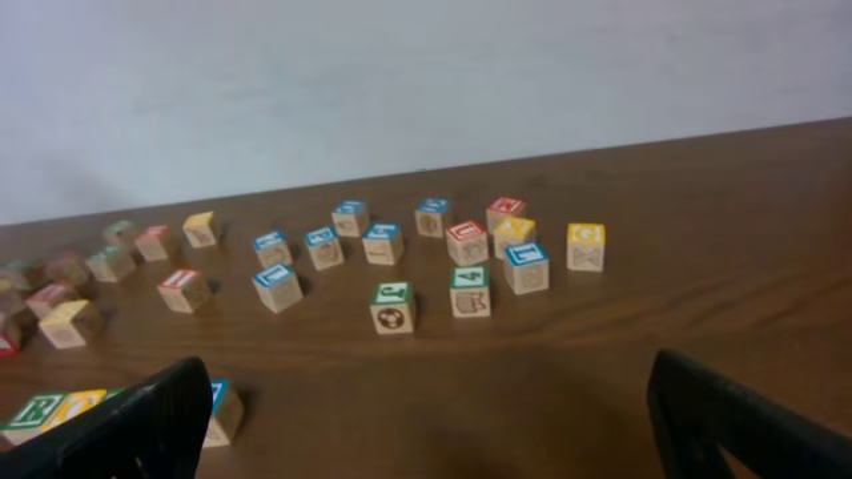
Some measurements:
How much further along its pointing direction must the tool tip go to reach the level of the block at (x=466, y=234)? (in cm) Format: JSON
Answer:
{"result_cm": 29.5}
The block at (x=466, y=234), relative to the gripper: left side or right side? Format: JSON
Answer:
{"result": "right"}
